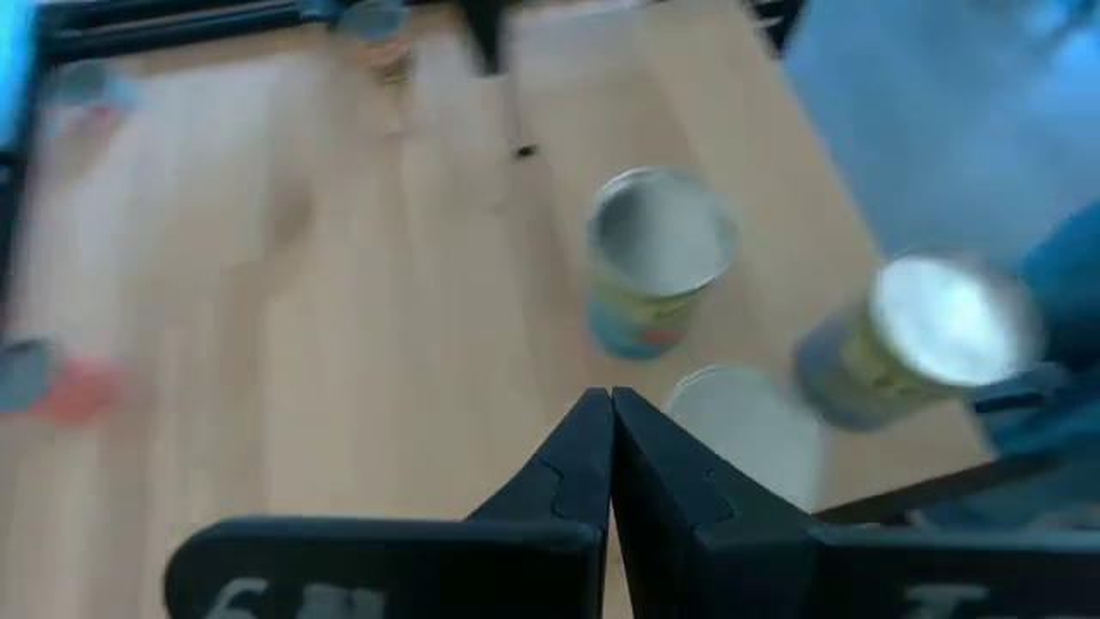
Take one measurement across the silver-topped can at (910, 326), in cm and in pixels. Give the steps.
Actual size ~ 6.2 cm
Edge pixels: (887, 264), (938, 399)
Size in pixels = sqrt((938 - 887)**2 + (399 - 264)**2) = 144 px
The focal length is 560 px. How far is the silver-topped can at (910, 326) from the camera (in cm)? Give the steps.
Depth = focal length * actual size / size in pixels = 560 * 6.2 / 144 = 24.1 cm
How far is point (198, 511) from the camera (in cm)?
44.9
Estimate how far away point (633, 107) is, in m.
0.407
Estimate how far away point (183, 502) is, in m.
0.451
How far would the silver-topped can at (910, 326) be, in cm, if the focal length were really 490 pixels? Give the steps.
Depth = focal length * actual size / size in pixels = 490 * 6.2 / 144 = 21.1 cm
